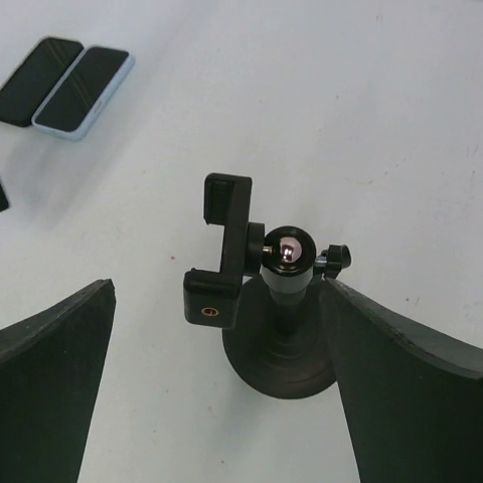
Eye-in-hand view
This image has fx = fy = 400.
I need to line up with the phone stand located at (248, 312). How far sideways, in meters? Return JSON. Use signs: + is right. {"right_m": 0.026}
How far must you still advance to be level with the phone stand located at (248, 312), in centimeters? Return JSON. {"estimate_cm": 9.4}
